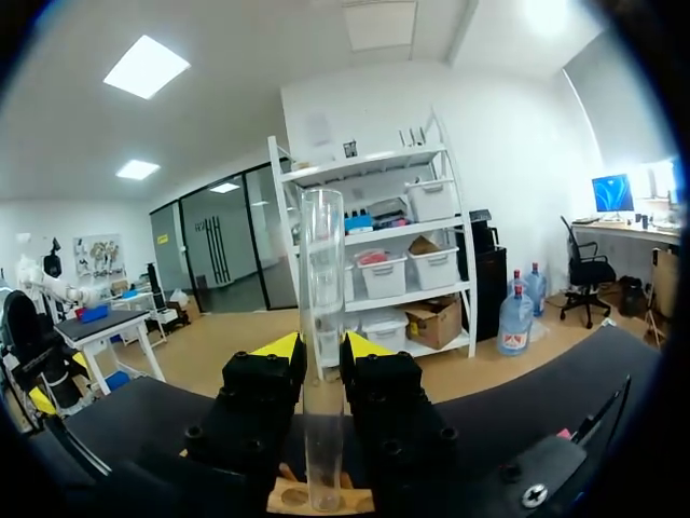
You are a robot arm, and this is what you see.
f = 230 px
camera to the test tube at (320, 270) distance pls Maybe 0.102 m.
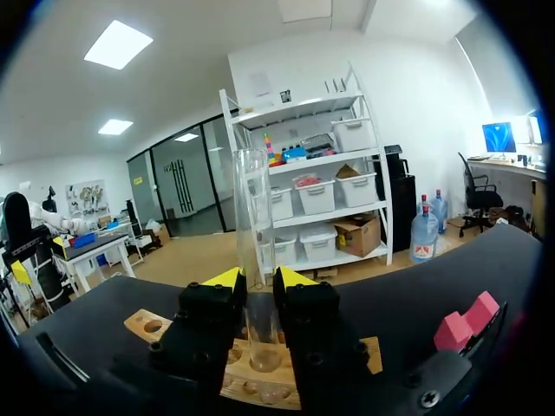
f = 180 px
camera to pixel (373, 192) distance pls Maybe 1.213 m.
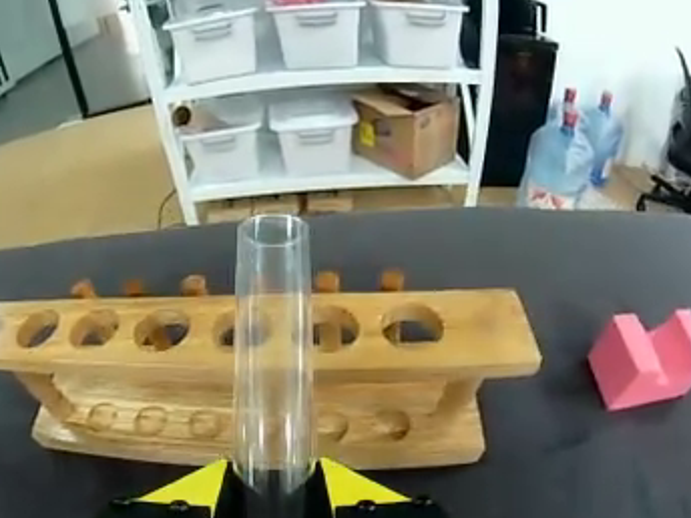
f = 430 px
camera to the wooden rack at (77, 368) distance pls Maybe 0.132 m.
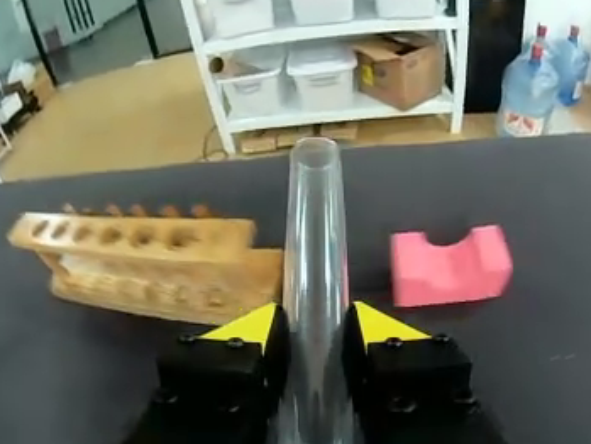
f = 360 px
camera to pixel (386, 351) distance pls Maybe 0.083 m.
